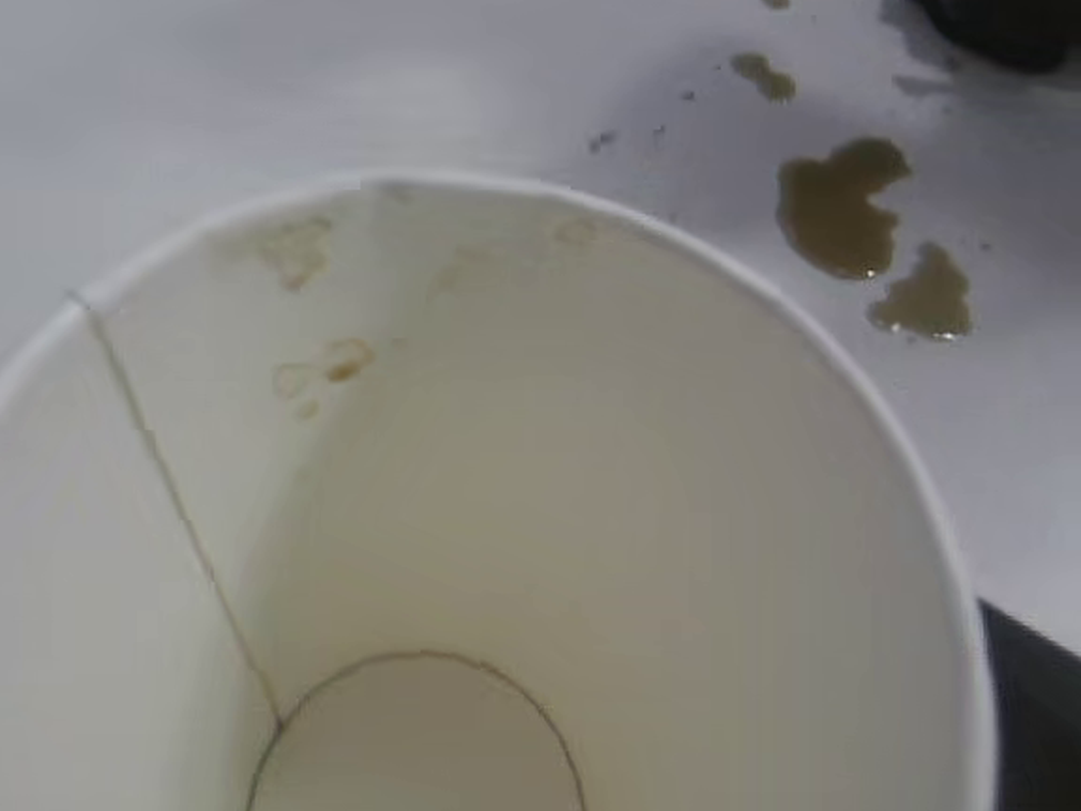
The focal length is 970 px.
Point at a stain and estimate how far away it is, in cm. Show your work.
Pixel: (828, 220)
Endpoints: (780, 190), (897, 216)
Apparent size = √((897 - 780)² + (216 - 190)²) = 120 px
Actual size ≈ 3.1 cm
Distance = focal length × actual size / apparent size = 970 × 3.1 / 120 = 25.1 cm
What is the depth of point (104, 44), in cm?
27.1
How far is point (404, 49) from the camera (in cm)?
27.8
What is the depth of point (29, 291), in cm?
22.9
